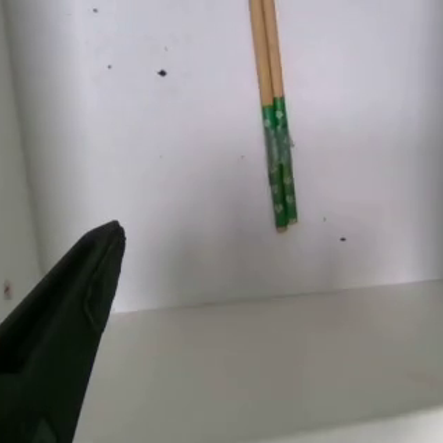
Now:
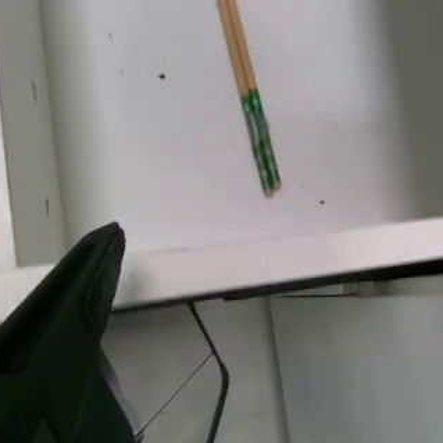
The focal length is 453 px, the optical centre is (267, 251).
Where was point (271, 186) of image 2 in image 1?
[285, 224]
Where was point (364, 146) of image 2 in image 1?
[407, 173]
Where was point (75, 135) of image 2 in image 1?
[56, 148]
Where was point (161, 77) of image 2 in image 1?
[162, 74]
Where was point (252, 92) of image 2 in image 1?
[276, 101]
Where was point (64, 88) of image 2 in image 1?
[39, 85]
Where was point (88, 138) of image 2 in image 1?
[71, 151]
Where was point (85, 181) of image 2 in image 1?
[70, 204]
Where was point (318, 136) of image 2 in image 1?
[353, 160]
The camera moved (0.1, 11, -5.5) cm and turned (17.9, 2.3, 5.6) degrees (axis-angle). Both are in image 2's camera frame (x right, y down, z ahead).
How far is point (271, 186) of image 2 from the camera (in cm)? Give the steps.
In image 1: (285, 224)
Lens distortion: small
Corrected for the turn = (285, 224) rotated by (-17.9, -2.3, -5.6) degrees = (271, 367)
Disparity in y = 367 - 186 = 181 px
Pixels from centre = 367 - 251 = 116 px
Depth = (focal length * move down - pixels from centre * move ahead) / disparity = (453 * 11 - 116 * (-5.5)) / 181 = (4983 - (-638)) / 181 = 5621 / 181 = 31.1 cm
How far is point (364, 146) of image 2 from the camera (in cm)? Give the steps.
In image 1: (407, 173)
Lens distortion: small
Corrected for the turn = (407, 173) rotated by (-17.9, -2.3, -5.6) degrees = (385, 303)
Disparity in y = 303 - 146 = 157 px
Pixels from centre = 303 - 251 = 52 px
Depth = (focal length * move down - pixels from centre * move ahead) / disparity = (453 * 11 - 52 * (-5.5)) / 157 = (4983 - (-286)) / 157 = 5269 / 157 = 33.6 cm
